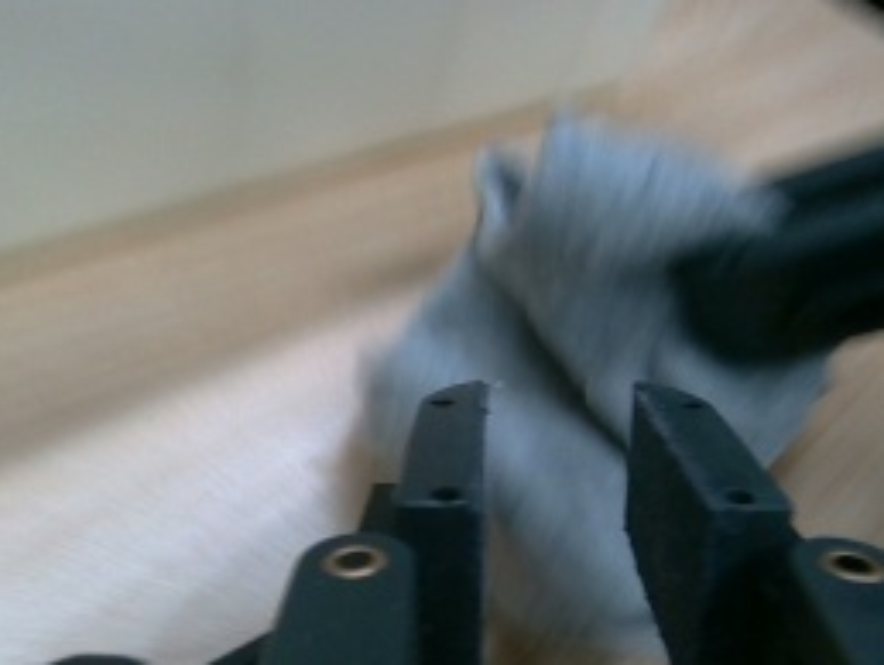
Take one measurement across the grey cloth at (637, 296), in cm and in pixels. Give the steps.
True size ≈ 7.6 cm
Opposite edges: (494, 542), (715, 163)
Size in the image = √((715 - 494)² + (542 - 163)²) = 439 px
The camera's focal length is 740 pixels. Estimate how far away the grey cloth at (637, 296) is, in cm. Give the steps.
Distance from the camera = focal length × true size / size in the image = 740 × 7.6 / 439 = 12.8 cm
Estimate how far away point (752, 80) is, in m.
0.358
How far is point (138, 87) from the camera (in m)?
0.131
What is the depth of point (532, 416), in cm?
13.2
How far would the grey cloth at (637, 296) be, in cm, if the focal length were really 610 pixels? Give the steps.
Distance from the camera = focal length × true size / size in the image = 610 × 7.6 / 439 = 10.6 cm
